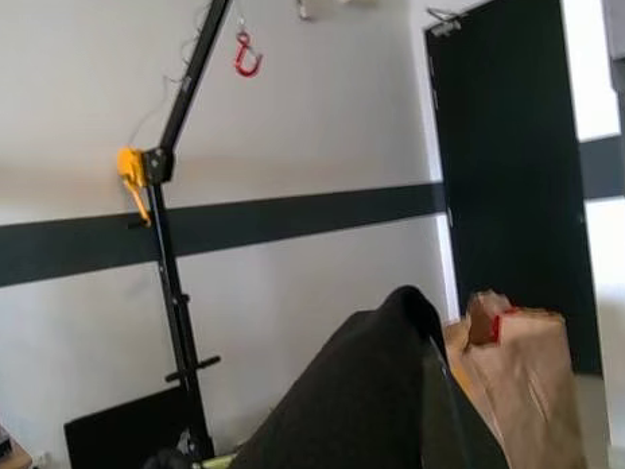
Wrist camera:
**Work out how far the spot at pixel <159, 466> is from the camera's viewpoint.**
Looks like 66.3 centimeters.

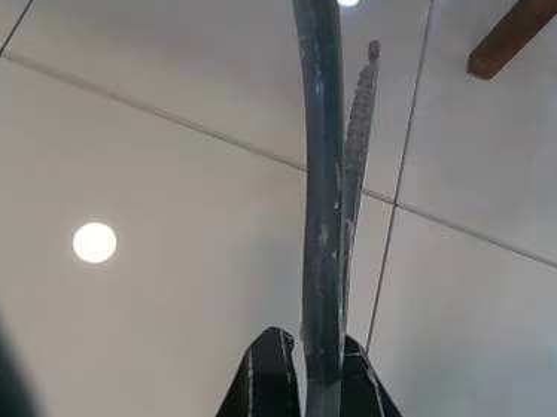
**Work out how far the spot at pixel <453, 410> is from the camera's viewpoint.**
Looks like 82.2 centimeters.

